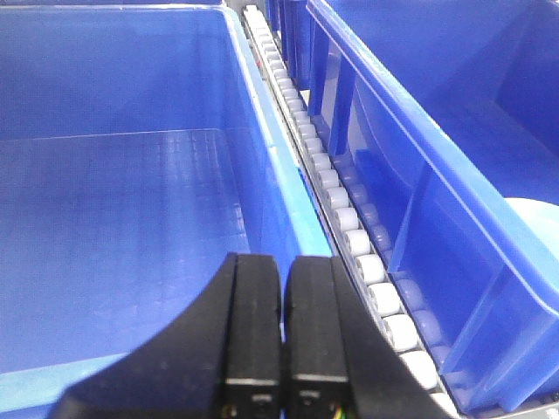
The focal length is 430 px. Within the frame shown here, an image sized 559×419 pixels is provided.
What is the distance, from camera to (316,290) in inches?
3.92

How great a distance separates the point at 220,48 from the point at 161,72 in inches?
3.00

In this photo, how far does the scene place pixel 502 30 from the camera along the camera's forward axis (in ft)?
2.01

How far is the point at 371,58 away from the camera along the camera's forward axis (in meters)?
0.41

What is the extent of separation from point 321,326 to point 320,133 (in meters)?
0.54

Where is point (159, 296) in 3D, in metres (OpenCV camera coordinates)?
(-0.096, 0.092, 0.377)

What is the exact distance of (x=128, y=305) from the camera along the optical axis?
1.211ft

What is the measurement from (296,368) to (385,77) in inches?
13.41

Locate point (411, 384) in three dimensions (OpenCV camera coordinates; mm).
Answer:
(23, 32, 72)

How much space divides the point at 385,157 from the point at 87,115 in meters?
0.36

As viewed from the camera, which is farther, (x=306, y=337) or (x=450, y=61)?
(x=450, y=61)

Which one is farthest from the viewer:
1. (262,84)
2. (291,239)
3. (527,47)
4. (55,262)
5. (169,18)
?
(527,47)

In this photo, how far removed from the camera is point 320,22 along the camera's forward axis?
0.51 meters

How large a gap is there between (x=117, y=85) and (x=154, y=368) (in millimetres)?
496

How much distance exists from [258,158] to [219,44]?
0.22 metres

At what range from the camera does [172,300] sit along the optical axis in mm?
375

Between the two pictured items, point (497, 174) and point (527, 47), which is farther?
point (527, 47)

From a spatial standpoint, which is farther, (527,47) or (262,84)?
(527,47)

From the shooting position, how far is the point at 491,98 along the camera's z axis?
2.200 feet

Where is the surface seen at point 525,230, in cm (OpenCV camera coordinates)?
(14.2, 2.2, 24.1)

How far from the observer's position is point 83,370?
0.570 ft

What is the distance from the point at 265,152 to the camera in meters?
0.30

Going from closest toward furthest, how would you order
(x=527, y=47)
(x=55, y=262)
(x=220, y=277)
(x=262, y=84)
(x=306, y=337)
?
(x=306, y=337) < (x=220, y=277) < (x=262, y=84) < (x=55, y=262) < (x=527, y=47)
